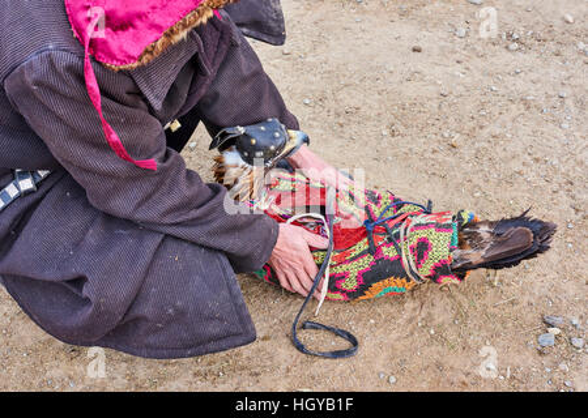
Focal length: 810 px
Q1. From the camera, how far is the black leather leash?
a) 480 centimetres b) 275 centimetres c) 837 centimetres d) 158 centimetres
A1. d) 158 centimetres

Q2. Tell me how much more distant the spot at (363, 133) is than the spot at (17, 329).
a) 62 centimetres b) 39 centimetres
A2. b) 39 centimetres

Q3. Range to the spot at (133, 314)?
a) 273 centimetres b) 545 centimetres c) 137 centimetres
A3. c) 137 centimetres

Q4. Give me the range from the camera to the spot at (553, 273).
a) 327 centimetres b) 169 centimetres
A4. b) 169 centimetres

Q5. Find the distance between the black leather leash at (310, 295) and the spot at (553, 273).
a) 76 centimetres b) 36 centimetres c) 52 centimetres
A5. c) 52 centimetres

Q6. Estimate the real-world distance between the spot at (363, 133) and the spot at (133, 314).
a) 89 centimetres b) 43 centimetres c) 128 centimetres d) 62 centimetres
A6. a) 89 centimetres

